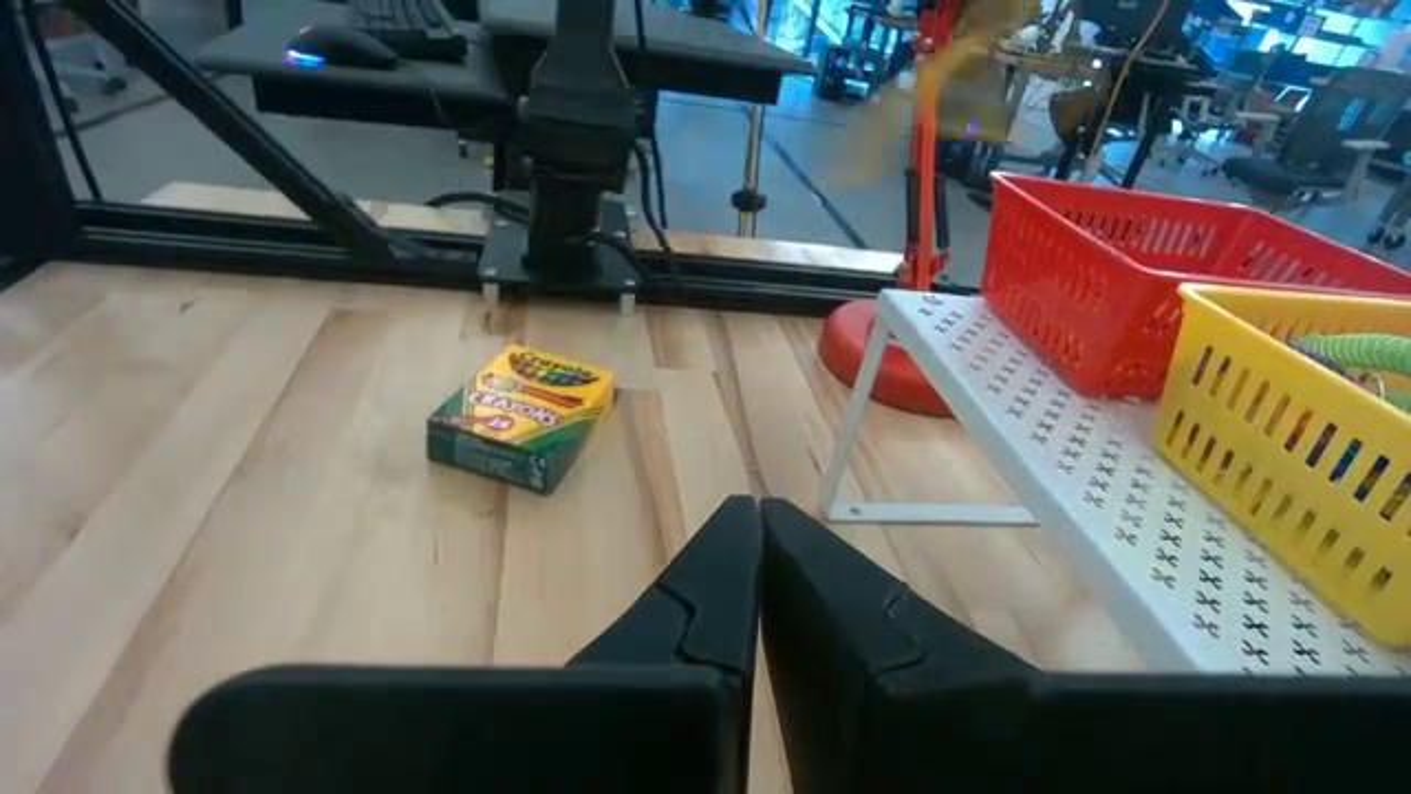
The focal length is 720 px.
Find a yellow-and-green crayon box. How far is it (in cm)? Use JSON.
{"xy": [512, 426], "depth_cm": 38.6}
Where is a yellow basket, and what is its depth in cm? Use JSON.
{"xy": [1286, 440], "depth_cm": 20.0}
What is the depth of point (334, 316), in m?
0.508
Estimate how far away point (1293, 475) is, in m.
0.199
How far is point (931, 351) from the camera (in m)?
0.296
